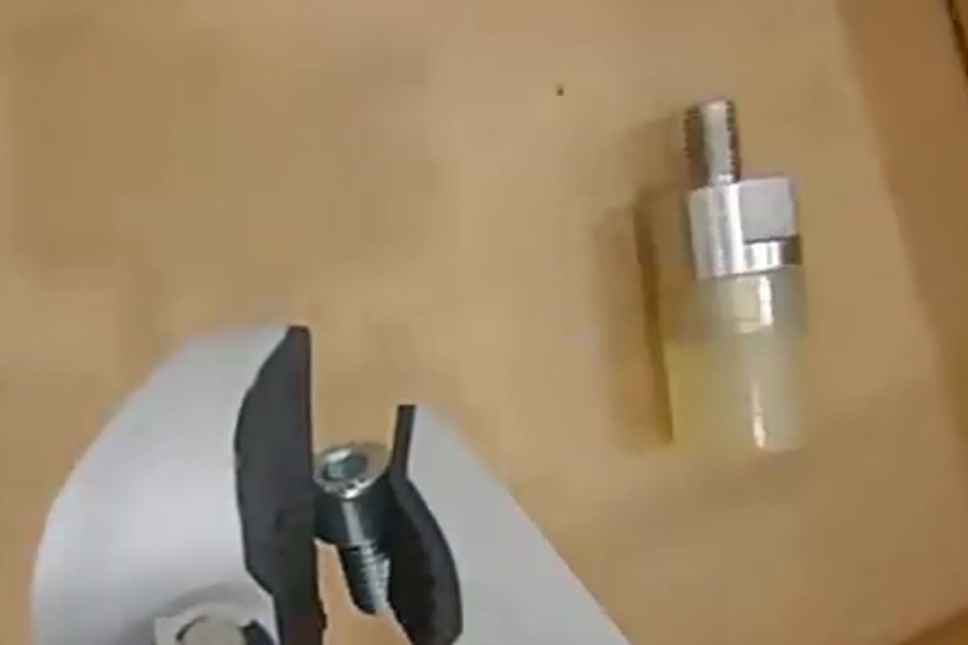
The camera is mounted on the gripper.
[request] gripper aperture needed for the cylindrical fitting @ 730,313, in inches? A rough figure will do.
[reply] about 1in
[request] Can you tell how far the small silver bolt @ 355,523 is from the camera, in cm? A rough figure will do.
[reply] about 13cm
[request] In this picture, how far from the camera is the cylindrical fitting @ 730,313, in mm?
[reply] about 175mm
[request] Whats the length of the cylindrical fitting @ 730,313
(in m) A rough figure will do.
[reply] about 0.06m
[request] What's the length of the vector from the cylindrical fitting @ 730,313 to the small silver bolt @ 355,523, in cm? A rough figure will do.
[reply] about 8cm
